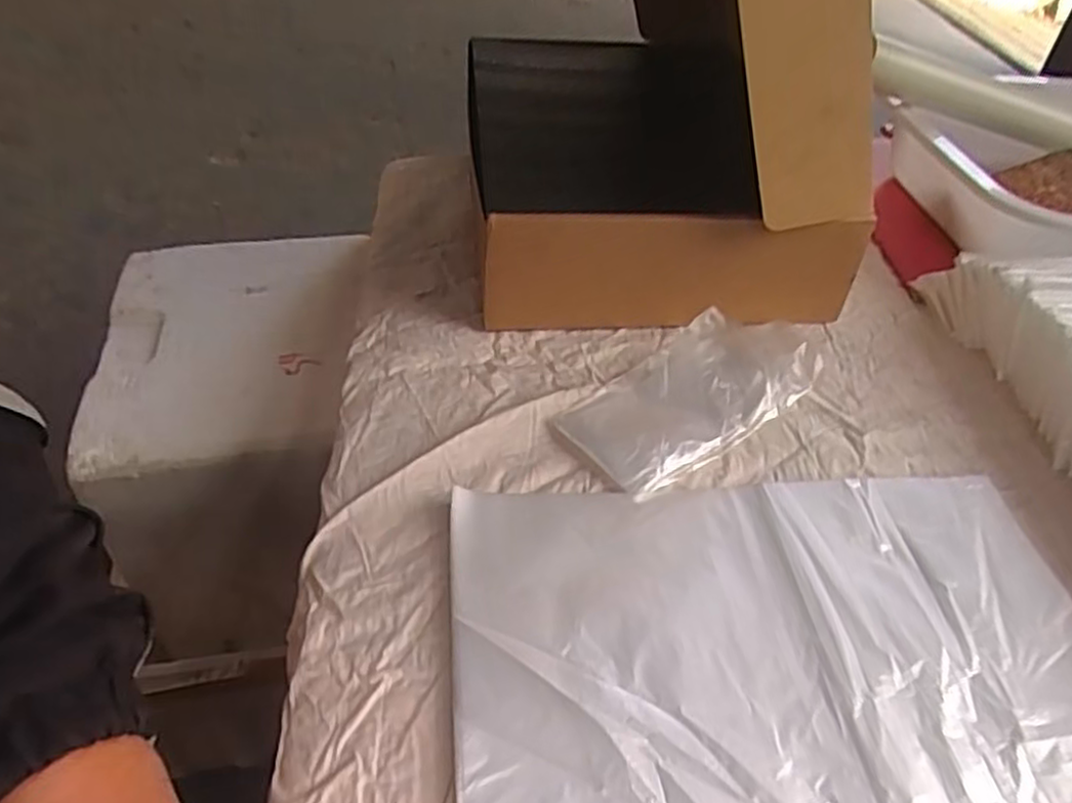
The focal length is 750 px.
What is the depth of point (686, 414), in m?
0.45
